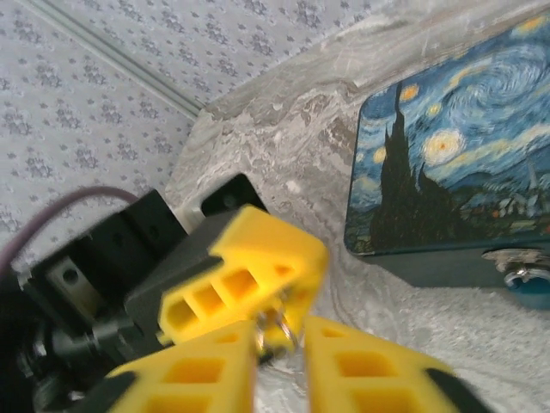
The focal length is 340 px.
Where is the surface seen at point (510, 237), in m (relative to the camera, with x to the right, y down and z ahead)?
(0.100, 0.013, 0.142)

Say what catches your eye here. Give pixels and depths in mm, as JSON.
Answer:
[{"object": "padlock", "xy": [526, 282], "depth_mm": 167}, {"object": "painted box", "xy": [455, 146], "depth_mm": 180}, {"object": "table", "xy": [275, 146], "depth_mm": 474}, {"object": "small silvery key", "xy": [273, 327], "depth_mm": 123}]

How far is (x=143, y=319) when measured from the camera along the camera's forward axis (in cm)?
11.8

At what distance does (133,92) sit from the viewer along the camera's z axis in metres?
0.774

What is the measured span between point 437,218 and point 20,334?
0.711 ft

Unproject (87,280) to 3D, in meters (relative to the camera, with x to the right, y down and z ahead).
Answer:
(-0.076, 0.029, 0.134)

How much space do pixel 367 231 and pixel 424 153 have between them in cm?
5.6

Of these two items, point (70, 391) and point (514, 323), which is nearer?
point (70, 391)

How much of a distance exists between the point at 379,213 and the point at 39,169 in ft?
2.290

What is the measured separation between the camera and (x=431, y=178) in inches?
7.17

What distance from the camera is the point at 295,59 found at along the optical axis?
55.0 centimetres

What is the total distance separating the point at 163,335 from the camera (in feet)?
0.393

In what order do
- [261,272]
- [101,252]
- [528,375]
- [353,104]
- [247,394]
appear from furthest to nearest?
1. [353,104]
2. [528,375]
3. [101,252]
4. [261,272]
5. [247,394]

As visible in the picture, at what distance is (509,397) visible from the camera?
0.178 m

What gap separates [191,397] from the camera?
5.9cm

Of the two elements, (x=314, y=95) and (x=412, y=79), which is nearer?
(x=412, y=79)

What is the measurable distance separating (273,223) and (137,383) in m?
0.078

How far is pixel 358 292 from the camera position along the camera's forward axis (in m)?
0.273
